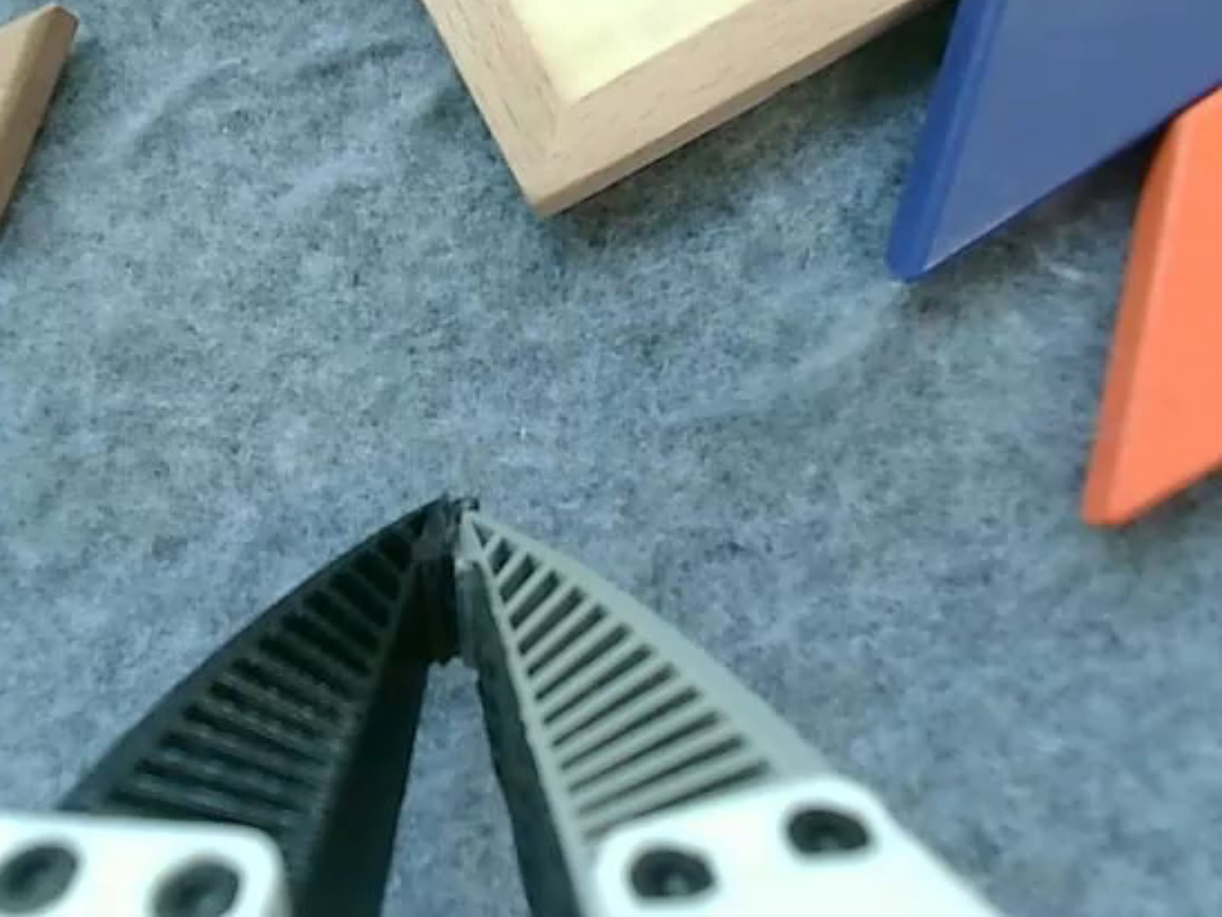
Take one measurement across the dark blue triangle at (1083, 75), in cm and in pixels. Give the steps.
Real span ≈ 2.7 cm
Edge pixels: (952, 36), (1187, 106)
Apparent span = √((1187 - 952)² + (106 - 36)²) = 245 px
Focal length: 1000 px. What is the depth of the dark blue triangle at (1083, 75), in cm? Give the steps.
Distance = focal length × real span / apparent span = 1000 × 2.7 / 245 = 11.0 cm
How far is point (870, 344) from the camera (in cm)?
12.7
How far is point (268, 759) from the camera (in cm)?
8.7
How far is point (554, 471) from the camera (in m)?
0.133
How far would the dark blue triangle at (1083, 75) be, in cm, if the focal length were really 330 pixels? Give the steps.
Distance = focal length × real span / apparent span = 330 × 2.7 / 245 = 3.6 cm
